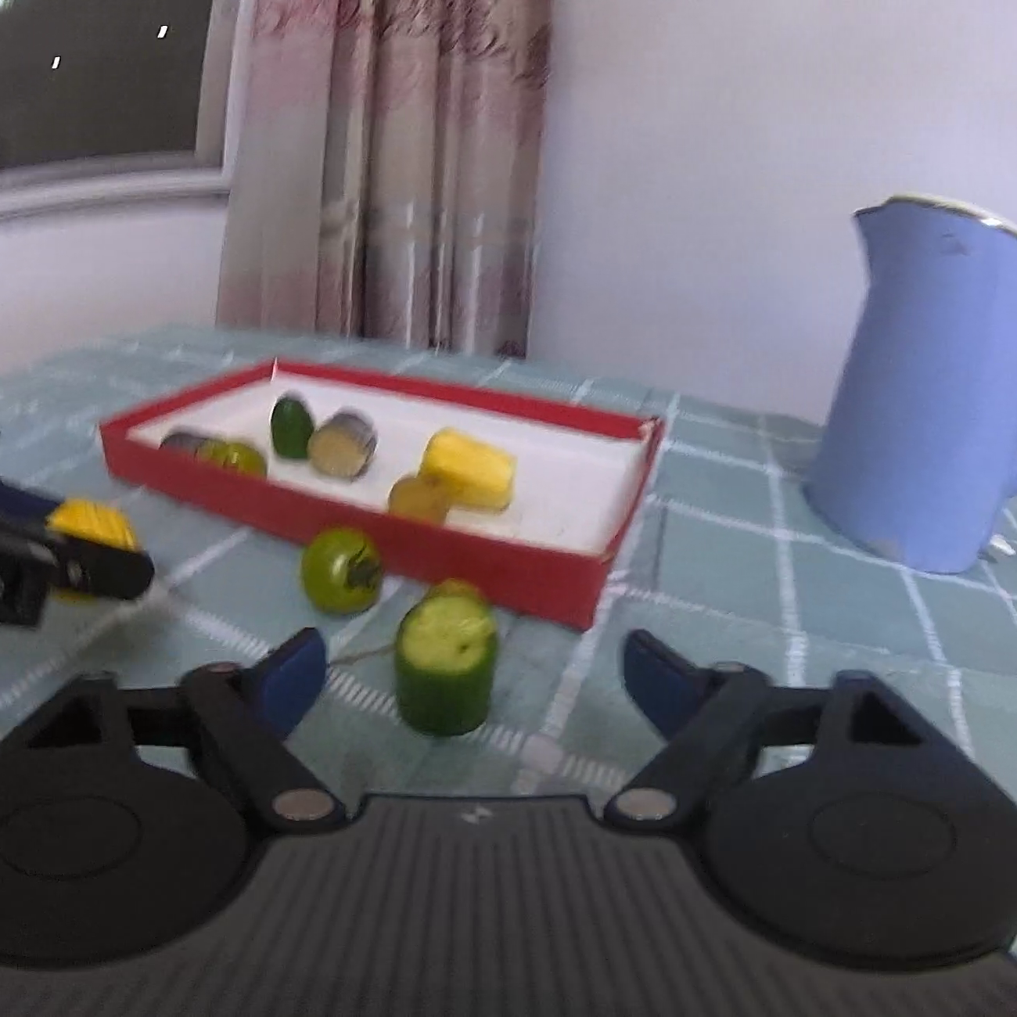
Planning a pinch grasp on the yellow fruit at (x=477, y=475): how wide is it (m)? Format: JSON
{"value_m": 0.035}
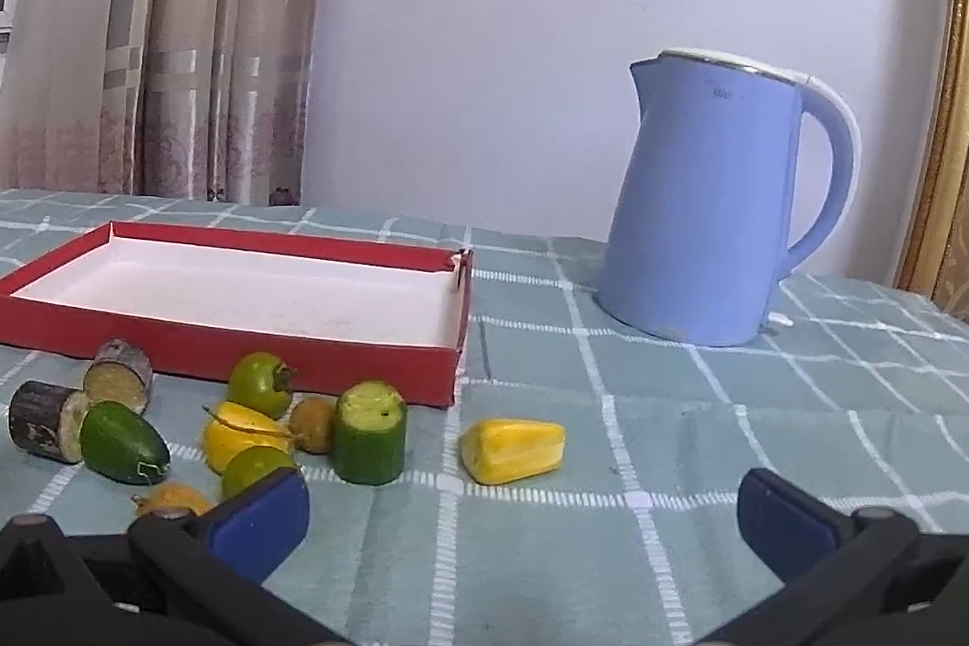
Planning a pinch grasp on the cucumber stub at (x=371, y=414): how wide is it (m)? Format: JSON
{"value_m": 0.032}
